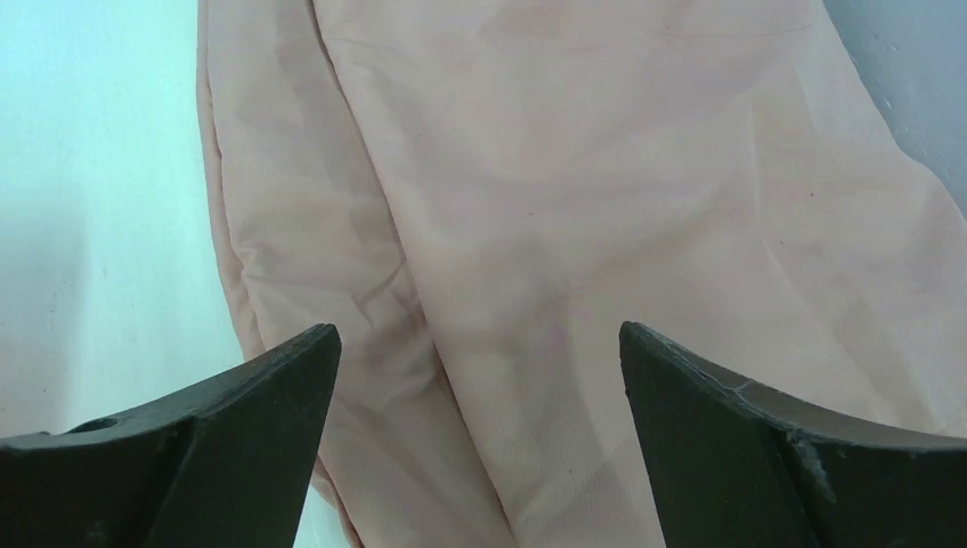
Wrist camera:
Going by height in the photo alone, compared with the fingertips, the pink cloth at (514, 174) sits higher.
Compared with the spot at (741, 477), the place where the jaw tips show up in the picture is higher.
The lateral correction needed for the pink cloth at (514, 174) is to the right.
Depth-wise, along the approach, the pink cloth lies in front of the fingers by 3.4 inches.
